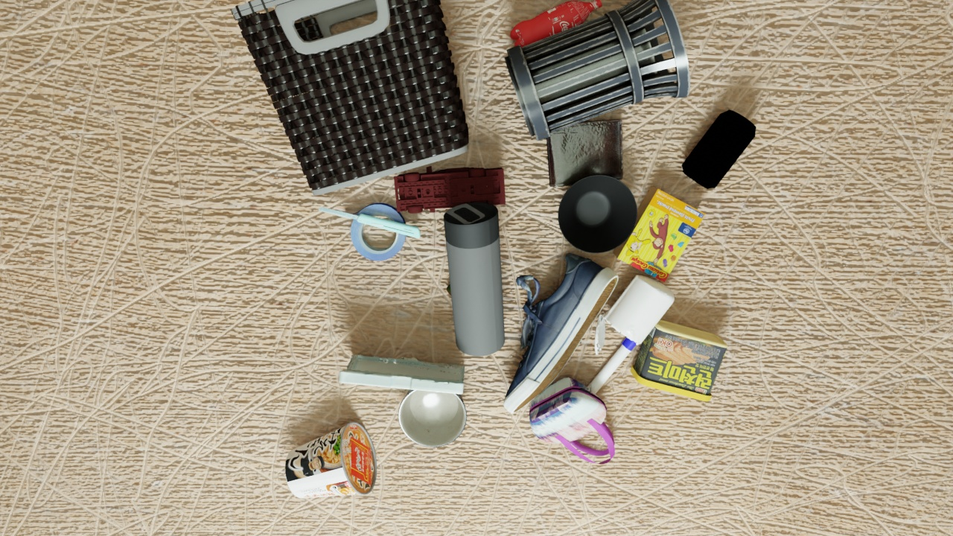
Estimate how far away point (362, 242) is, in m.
1.112
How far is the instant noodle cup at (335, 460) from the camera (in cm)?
118.3
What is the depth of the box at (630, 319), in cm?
112.5
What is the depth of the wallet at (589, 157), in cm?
108.1
